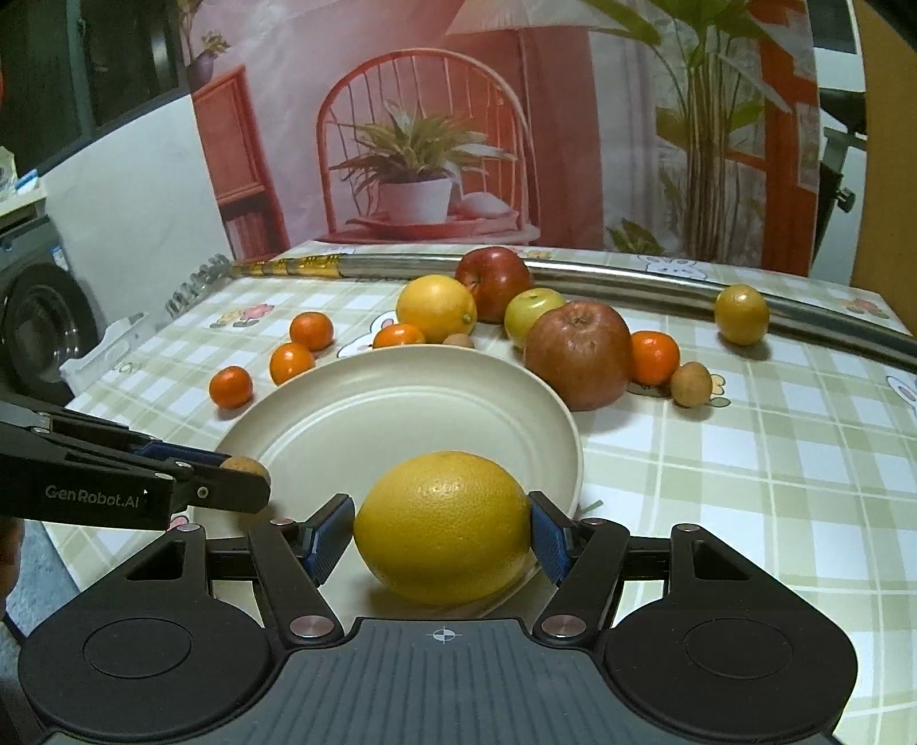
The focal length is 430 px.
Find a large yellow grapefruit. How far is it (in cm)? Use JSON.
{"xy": [442, 526], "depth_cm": 11.5}
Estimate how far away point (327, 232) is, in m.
0.825
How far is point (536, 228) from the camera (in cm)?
68.8
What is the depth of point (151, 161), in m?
1.005
